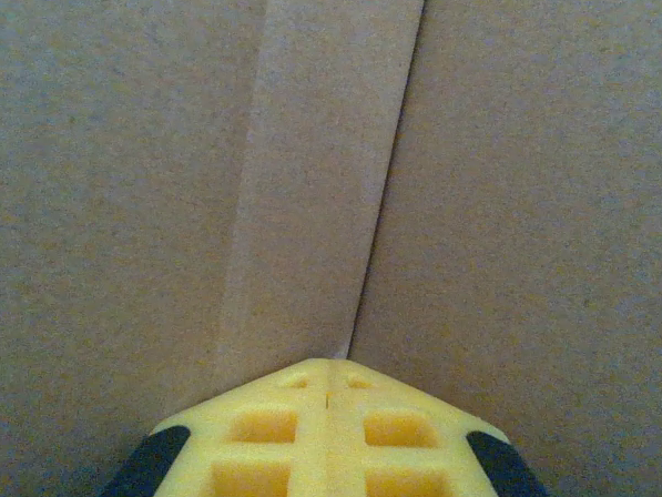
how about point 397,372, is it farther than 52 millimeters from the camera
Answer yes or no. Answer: Yes
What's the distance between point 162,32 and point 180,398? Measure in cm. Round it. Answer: It comes to 5 centimeters.
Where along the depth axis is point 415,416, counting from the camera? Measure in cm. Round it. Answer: About 7 centimeters.
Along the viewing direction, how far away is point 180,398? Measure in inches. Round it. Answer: About 3 inches.
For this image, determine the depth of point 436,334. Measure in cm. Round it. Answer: About 9 centimeters from the camera.
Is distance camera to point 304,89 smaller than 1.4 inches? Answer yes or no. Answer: No
